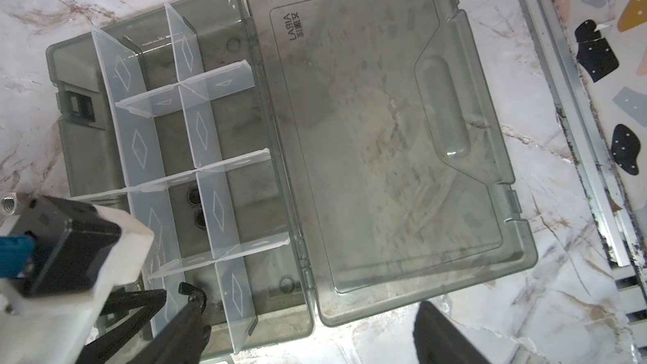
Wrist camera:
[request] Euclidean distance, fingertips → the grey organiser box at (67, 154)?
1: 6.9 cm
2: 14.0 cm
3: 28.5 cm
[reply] 3
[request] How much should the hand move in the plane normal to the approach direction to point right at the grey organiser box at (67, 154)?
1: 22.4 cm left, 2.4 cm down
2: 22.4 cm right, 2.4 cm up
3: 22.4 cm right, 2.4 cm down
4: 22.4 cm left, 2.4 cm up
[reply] 1
